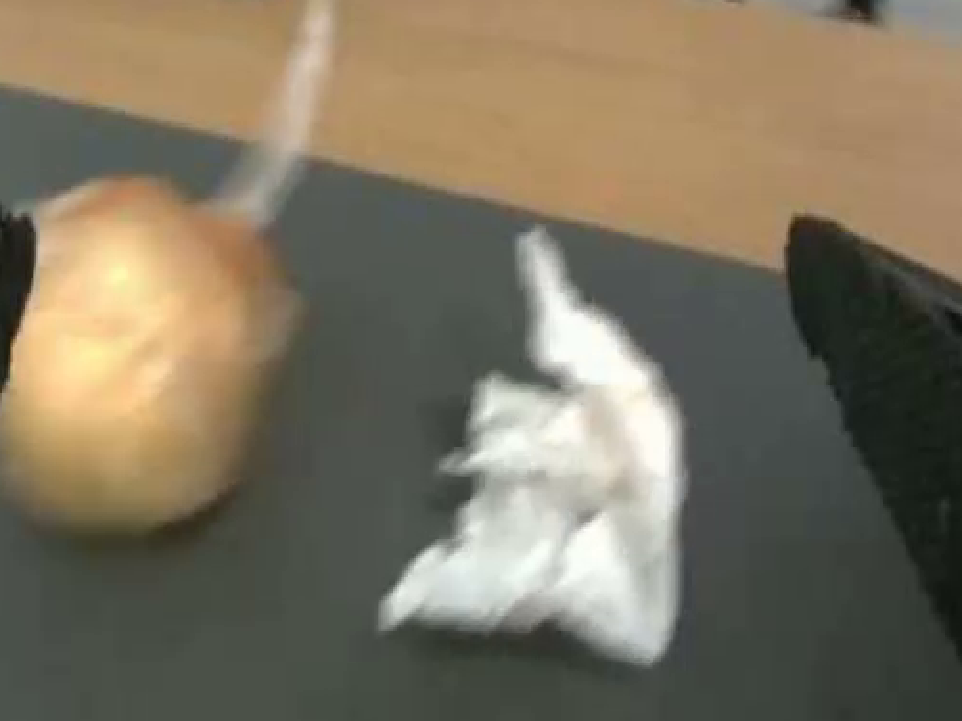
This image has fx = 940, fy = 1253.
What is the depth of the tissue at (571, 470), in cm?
23.1
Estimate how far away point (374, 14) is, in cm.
51.8
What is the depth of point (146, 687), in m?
0.23
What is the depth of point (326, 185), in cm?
38.7
